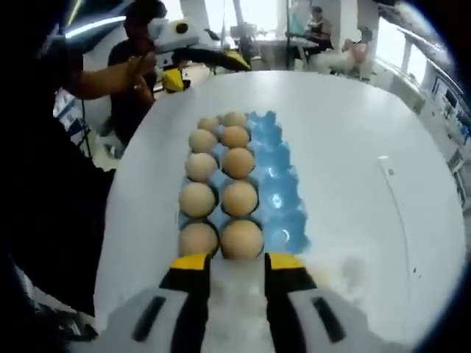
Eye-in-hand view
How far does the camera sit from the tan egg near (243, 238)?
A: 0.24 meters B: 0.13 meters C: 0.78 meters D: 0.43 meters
B
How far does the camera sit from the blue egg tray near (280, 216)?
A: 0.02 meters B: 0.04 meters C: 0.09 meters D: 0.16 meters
D
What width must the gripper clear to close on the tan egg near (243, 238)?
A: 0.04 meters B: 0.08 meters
A
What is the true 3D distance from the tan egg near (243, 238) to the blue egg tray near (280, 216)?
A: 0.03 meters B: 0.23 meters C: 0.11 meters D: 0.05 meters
D
